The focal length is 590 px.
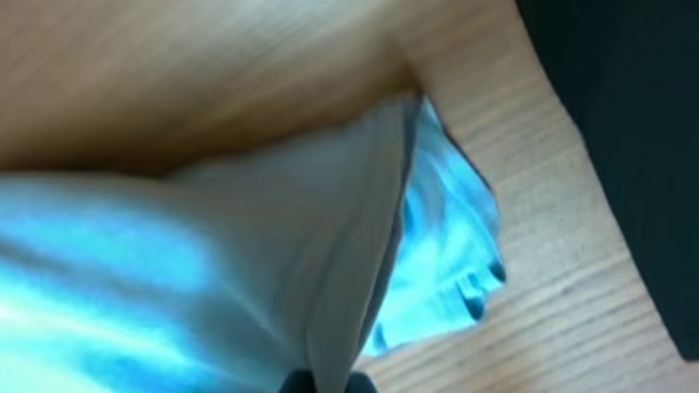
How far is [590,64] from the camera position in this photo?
249 mm

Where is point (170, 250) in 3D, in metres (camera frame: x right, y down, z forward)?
(-0.081, 0.024, 0.262)

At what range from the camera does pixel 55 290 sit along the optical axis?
28.0cm

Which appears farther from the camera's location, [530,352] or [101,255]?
[530,352]

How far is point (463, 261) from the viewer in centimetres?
28.3

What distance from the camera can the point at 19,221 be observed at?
0.920ft

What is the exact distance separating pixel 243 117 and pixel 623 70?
0.166 metres

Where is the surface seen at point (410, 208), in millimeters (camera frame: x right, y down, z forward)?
(27, 5, 269)

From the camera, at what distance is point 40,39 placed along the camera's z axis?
0.859 ft

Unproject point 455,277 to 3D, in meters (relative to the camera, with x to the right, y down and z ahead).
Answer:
(0.051, 0.039, 0.287)

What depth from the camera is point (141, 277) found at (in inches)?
10.60

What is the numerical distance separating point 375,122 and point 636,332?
0.176 m

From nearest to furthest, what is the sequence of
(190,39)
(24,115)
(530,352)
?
1. (190,39)
2. (24,115)
3. (530,352)

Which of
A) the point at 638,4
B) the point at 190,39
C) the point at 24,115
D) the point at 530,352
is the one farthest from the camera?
the point at 530,352

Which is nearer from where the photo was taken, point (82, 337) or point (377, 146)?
point (377, 146)

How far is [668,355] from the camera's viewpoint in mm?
315

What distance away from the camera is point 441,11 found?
24.7 centimetres

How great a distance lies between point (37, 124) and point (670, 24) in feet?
0.937

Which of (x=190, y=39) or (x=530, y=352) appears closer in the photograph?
(x=190, y=39)

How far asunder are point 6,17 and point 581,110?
0.260 meters

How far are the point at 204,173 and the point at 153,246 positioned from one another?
0.042 metres

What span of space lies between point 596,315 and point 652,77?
125mm

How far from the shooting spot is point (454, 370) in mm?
329
